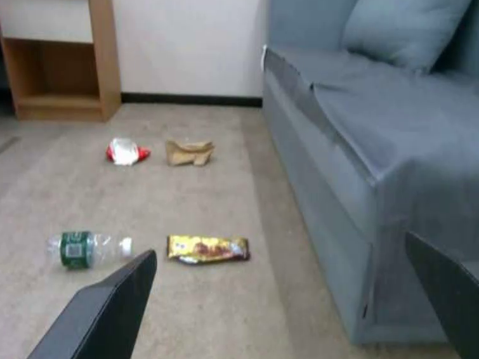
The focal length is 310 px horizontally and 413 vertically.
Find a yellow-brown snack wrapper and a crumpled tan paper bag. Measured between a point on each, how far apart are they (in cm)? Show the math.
Yellow-brown snack wrapper: at (208, 249), depth ≈ 77.5 cm
Crumpled tan paper bag: at (189, 153), depth ≈ 119.5 cm
Offset across the image ≈ 27.8 cm
Depth offset = 119.5 − 77.5 = 42.0 cm
Straight-line distance = √(offset across the image² + depth offset²) = √(27.8² + 42.0²) = 50.4 cm
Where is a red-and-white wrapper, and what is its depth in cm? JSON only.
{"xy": [124, 151], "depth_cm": 116.5}
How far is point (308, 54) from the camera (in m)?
1.24
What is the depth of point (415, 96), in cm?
73.6
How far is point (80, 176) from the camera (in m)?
1.06
